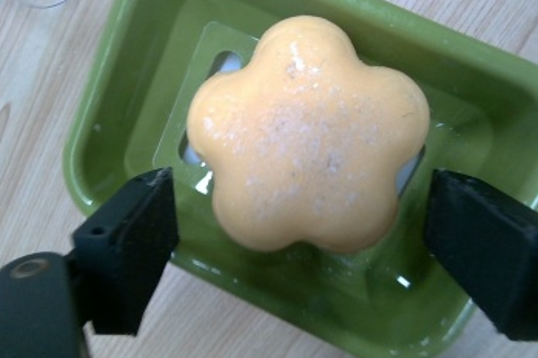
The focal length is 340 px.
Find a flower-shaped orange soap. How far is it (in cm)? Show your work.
Pixel: (309, 122)
Opposite edges: (210, 79), (395, 210)
Span in the image = √((395 − 210)² + (210 − 79)²) = 227 px
Real span ≈ 5.7 cm
Depth = focal length × real span ÷ span in the image = 340 × 5.7 ÷ 227 = 8.5 cm
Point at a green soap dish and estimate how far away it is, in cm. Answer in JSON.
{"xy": [376, 300], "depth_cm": 11.7}
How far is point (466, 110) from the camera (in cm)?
10.7
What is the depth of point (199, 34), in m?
0.124
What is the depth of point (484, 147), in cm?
10.5
